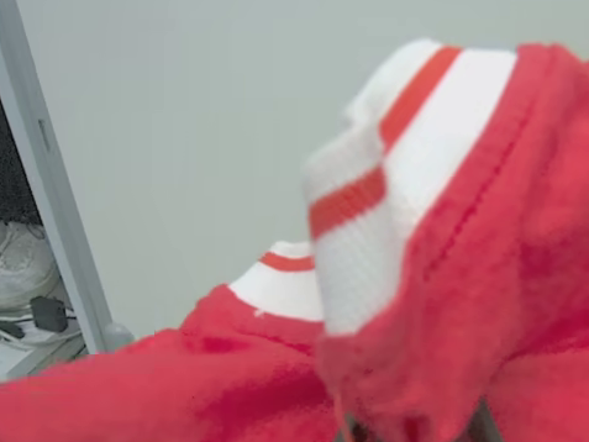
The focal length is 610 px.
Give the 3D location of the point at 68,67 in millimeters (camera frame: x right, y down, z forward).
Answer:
(-214, -145, 679)

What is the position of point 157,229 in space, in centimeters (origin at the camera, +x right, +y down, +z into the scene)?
(-14.6, 1.2, 71.9)

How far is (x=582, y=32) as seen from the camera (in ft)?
1.546

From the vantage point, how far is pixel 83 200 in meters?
0.745

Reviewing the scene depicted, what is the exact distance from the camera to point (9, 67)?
68.7 cm

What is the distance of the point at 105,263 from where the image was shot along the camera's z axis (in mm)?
772

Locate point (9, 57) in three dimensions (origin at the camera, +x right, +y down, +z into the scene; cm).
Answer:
(-27.0, -15.3, 68.6)

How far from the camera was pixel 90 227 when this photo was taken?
29.75 inches

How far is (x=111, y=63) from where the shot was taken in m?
0.657

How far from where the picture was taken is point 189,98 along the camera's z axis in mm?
639

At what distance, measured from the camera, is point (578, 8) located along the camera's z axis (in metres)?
0.467

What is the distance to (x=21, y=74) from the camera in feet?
2.272
